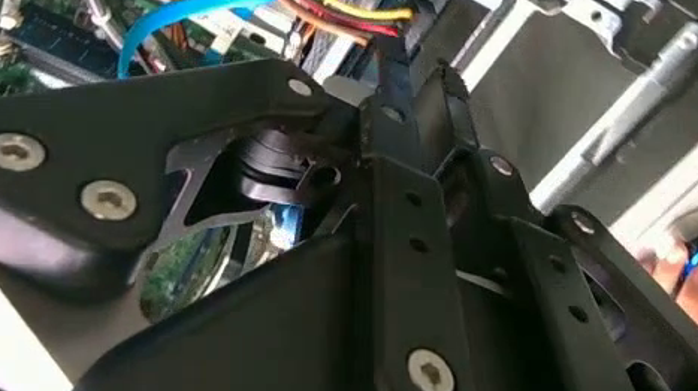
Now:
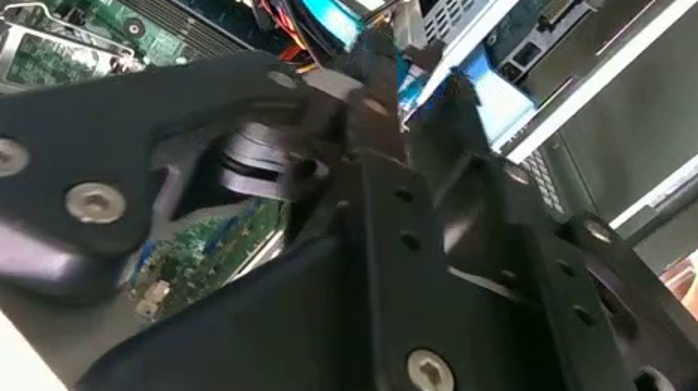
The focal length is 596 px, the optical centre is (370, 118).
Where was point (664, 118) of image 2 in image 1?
[538, 150]
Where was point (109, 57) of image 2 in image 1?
hidden
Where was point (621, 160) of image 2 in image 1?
hidden
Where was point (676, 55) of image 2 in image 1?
[551, 84]
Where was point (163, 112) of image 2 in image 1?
on the gripper
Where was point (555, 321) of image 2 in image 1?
on the gripper
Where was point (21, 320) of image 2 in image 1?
on the gripper
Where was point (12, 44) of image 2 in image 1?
out of view
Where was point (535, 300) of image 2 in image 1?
on the gripper
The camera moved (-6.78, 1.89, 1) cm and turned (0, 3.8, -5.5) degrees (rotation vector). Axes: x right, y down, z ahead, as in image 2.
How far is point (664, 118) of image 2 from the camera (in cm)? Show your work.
Match in image 1: (538, 150)
Lens distortion: small
Corrected for the turn = (538, 150) rotated by (0, -3.8, 5.5) degrees = (492, 163)
Shift in x = 492 - 664 = -172 px
Pixels from centre = 492 - 370 = 122 px
Depth = (focal length * move right - pixels from centre * move ahead) / shift = (596 * (-6.78) - 122 * 1) / (-172) = (-4040.88 - 122) / (-172) = -4162.88 / (-172) = 24.2 cm
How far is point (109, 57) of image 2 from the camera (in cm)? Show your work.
Match in image 1: hidden, so can't triangulate
Depth by eye ≈ 32.7 cm
